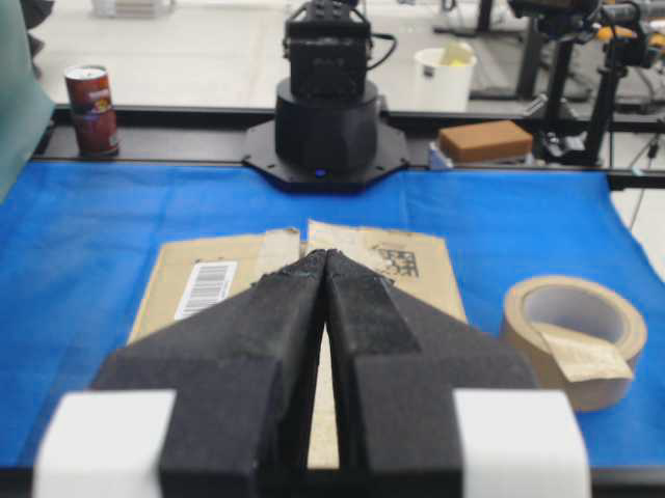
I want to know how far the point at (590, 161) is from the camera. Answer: about 80.0 centimetres
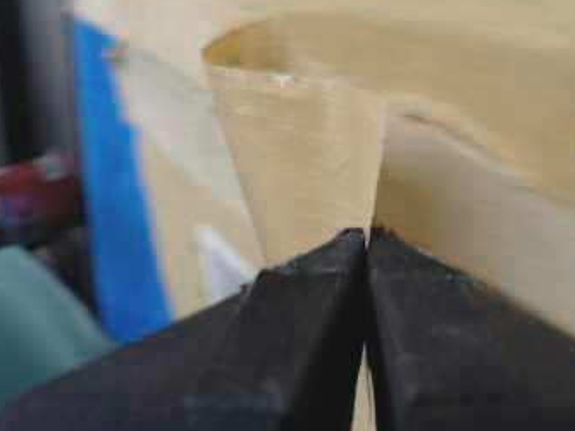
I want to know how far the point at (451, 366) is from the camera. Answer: about 8.4 centimetres
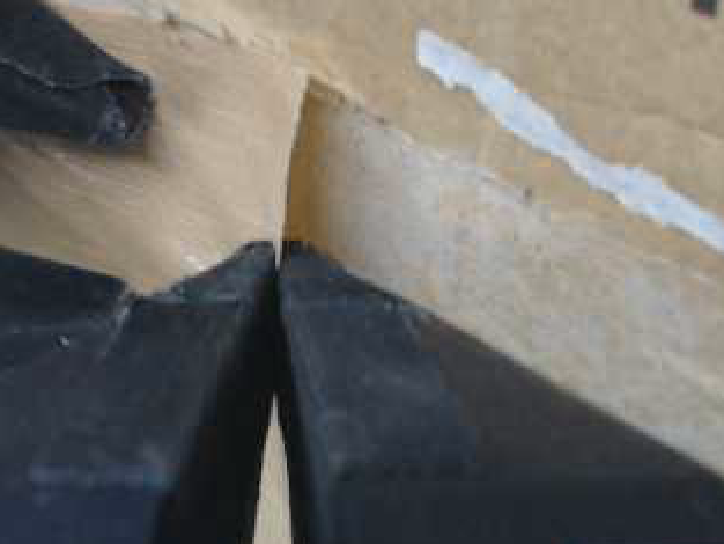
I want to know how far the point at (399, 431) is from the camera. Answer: about 8.5 centimetres
